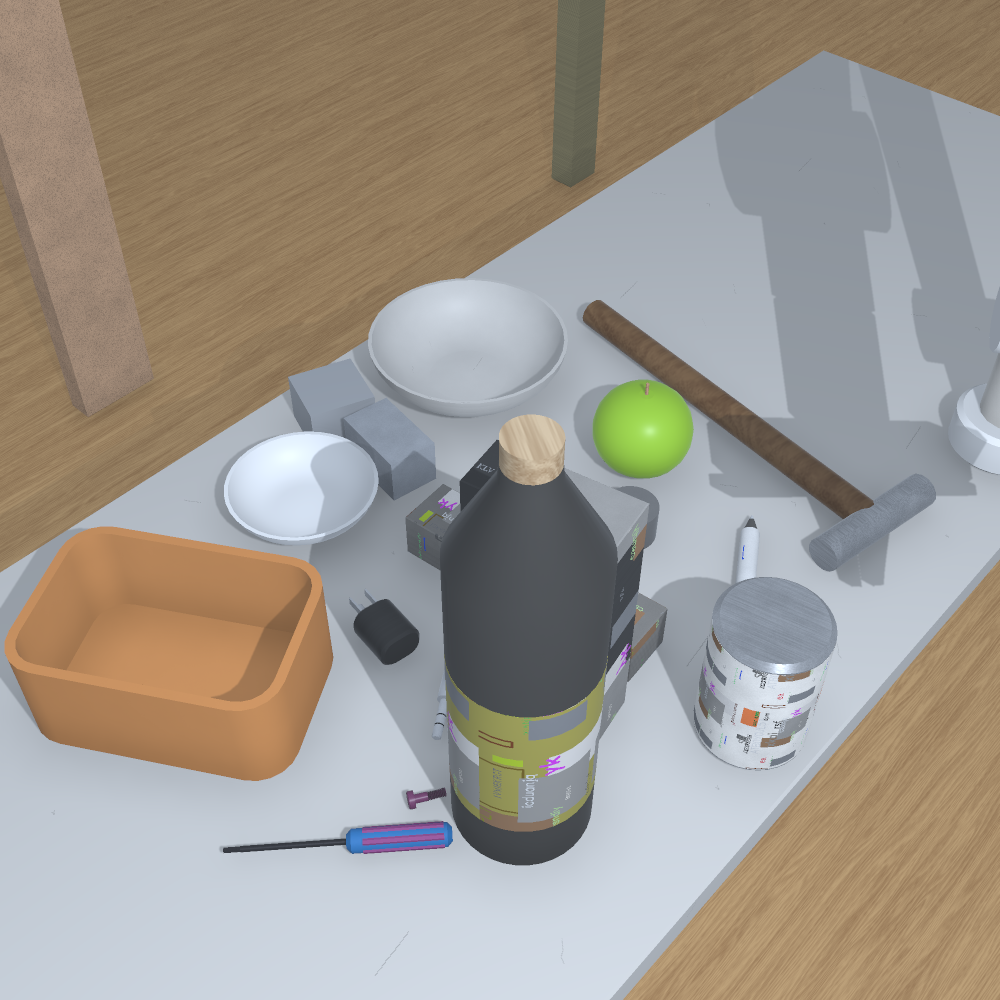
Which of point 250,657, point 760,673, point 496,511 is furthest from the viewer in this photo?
point 250,657

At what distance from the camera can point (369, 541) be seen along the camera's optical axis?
0.946 m

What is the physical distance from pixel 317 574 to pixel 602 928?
281mm

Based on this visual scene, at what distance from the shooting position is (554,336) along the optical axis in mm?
1068

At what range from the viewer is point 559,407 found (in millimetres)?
1052

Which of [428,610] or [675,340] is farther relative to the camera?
[675,340]

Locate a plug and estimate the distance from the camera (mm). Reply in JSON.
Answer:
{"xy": [385, 630], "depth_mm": 855}

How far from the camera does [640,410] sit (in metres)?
0.946

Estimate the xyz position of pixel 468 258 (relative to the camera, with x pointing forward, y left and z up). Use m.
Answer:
(2.687, 0.067, 0.511)

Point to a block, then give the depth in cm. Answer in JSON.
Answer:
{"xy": [328, 397], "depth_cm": 99.6}

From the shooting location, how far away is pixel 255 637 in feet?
2.885

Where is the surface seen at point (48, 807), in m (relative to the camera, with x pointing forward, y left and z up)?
(0.790, 0.281, -0.191)

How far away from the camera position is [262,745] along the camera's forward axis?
77.8 cm

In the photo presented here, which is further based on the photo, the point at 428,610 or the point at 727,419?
the point at 727,419

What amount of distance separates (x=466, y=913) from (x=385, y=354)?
1.611 feet

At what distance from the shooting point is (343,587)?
3.002 ft

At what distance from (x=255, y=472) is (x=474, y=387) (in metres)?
0.202

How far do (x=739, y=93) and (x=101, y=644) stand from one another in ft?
8.894

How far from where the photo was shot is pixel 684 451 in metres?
0.964
